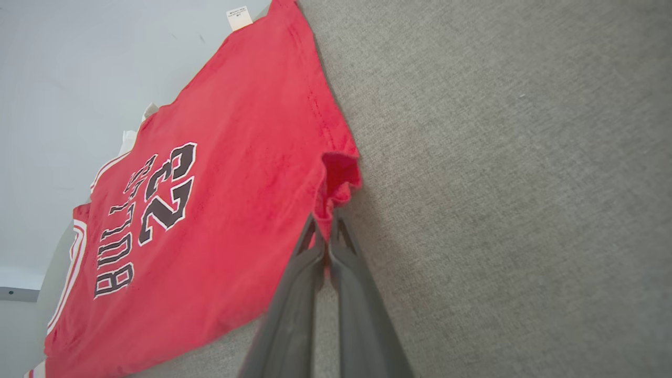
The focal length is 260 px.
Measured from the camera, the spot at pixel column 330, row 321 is 12.6 centimeters away.
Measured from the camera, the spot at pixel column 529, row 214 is 10.1 centimeters away.
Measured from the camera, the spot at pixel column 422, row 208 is 12.2 centimeters away.
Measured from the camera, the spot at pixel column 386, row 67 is 15.7 centimeters away.
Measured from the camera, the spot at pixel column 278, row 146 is 17.9 centimeters away.
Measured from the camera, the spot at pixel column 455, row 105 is 12.8 centimeters away.
